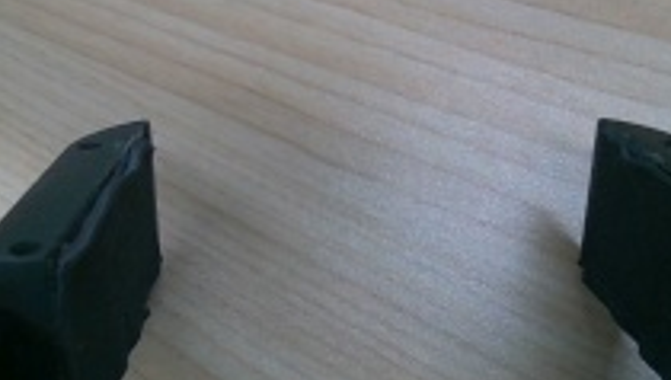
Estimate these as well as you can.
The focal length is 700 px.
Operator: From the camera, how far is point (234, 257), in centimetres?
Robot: Around 10.8 centimetres.
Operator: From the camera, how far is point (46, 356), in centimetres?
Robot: Around 6.2 centimetres.
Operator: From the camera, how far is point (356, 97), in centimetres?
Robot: Around 12.0 centimetres.
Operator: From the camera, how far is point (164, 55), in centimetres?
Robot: Around 12.2 centimetres.
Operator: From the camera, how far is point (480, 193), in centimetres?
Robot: Around 11.3 centimetres.
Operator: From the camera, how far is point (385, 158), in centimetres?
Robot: Around 11.5 centimetres.
